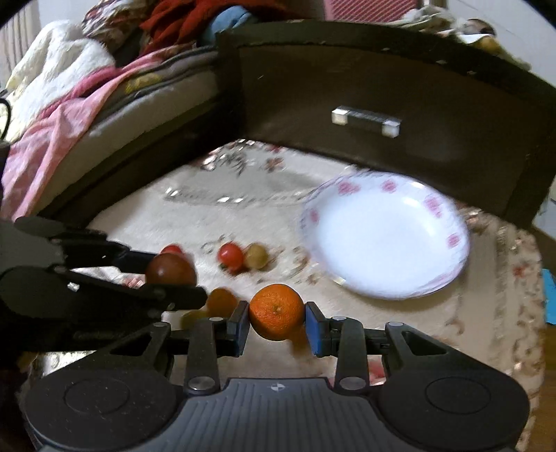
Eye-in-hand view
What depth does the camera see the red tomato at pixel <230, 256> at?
25.2 centimetres
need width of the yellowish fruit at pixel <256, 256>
2.6 centimetres
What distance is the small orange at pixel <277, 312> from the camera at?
13.0 centimetres
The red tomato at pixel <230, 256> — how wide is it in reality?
2.9 centimetres
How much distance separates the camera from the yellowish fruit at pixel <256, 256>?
25.2 centimetres
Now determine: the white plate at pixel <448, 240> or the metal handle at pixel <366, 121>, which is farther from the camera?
the metal handle
